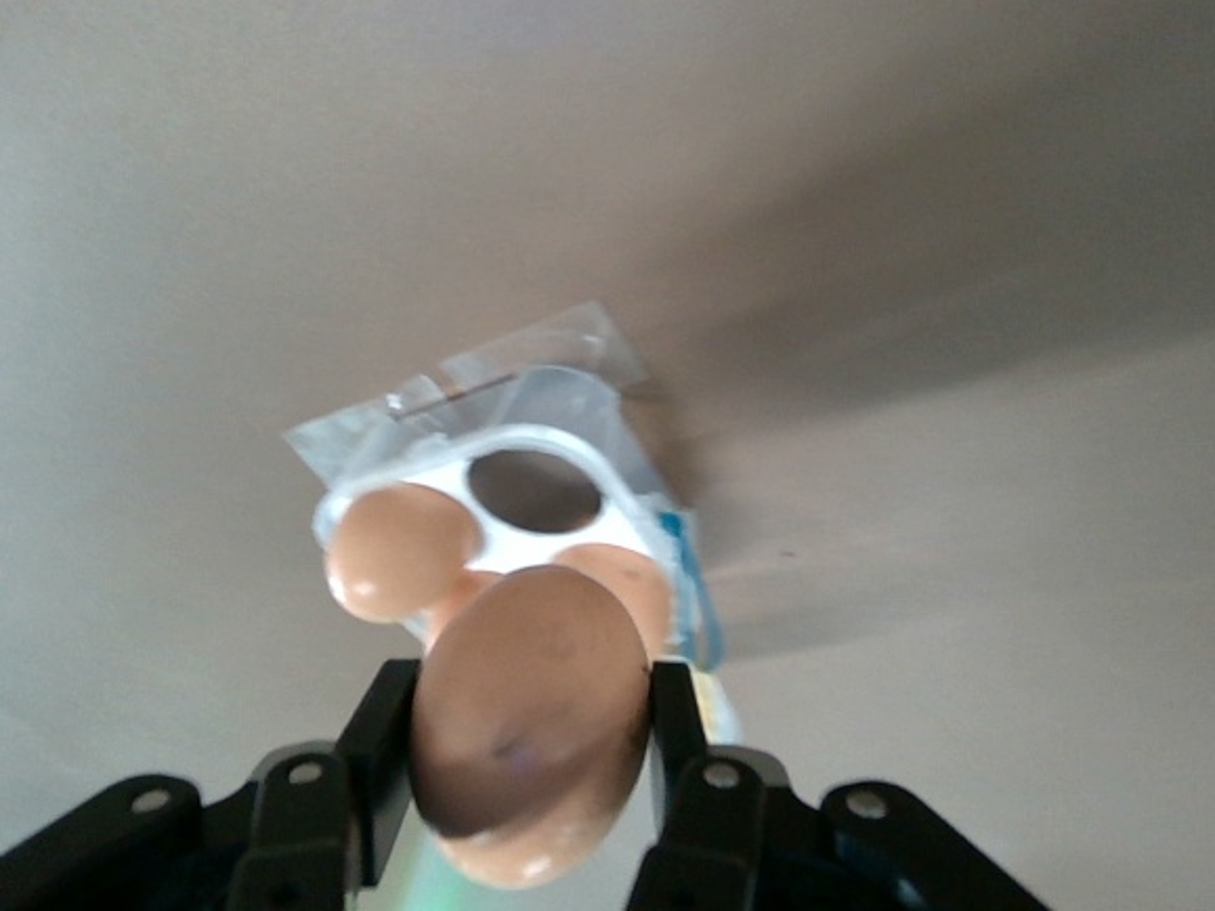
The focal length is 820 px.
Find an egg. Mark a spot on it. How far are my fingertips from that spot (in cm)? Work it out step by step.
Where the fingertips would meet: pixel (539, 706), depth: about 16.4 cm
Egg: pixel (529, 712), depth: about 12.7 cm
Forward = object depth - fingertip depth = 12.7 - 16.4 = -3.7 cm
Right of the fingertips: about 0.1 cm
Down from the fingertips: about -1.2 cm
Total distance = sqrt(forward^2 + right^2 + down^2) = sqrt((-3.7)^2 + 0.1^2 + (-1.2)^2) = 3.9 cm
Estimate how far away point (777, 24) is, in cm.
17.2
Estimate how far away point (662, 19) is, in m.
0.17
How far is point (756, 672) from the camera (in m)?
0.33
